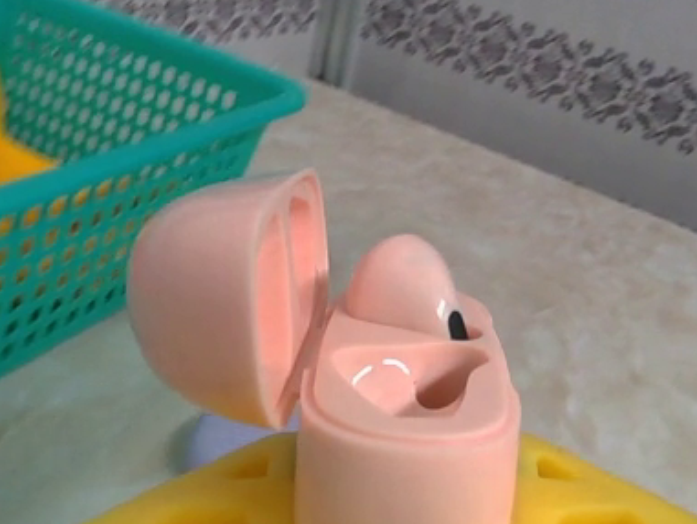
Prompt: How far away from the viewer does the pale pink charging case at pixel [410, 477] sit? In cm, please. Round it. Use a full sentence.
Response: The distance between the lens and the pale pink charging case at pixel [410, 477] is 6 centimetres.

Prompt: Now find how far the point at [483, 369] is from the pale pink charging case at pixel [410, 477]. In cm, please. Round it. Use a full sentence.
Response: Going straight from the pale pink charging case at pixel [410, 477] to the point at [483, 369] covers 2 centimetres.

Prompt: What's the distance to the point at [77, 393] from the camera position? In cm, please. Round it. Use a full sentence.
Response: The point at [77, 393] is at a depth of 31 centimetres.

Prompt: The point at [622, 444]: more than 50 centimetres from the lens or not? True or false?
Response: False

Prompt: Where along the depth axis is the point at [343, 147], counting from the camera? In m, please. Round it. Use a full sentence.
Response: The camera sees the point at [343, 147] at a depth of 0.59 metres.

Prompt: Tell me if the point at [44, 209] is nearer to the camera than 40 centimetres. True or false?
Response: True

